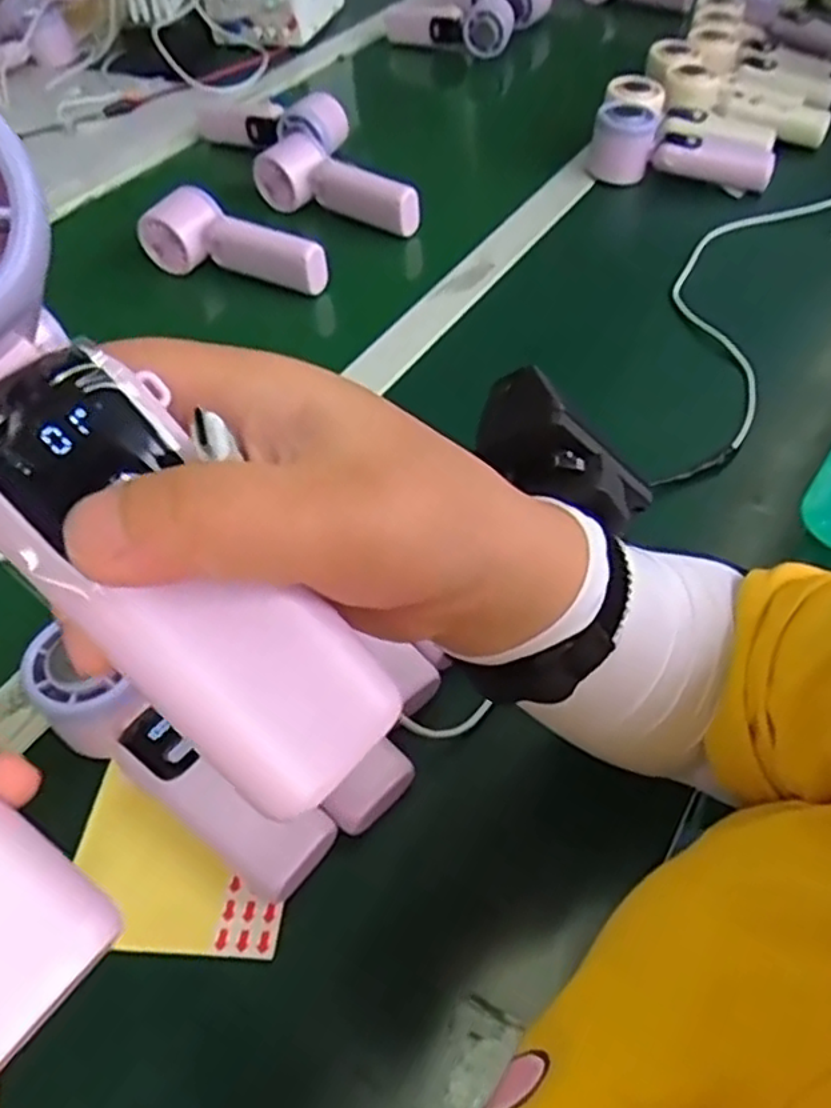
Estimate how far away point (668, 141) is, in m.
0.753
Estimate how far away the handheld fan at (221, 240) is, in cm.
68.2
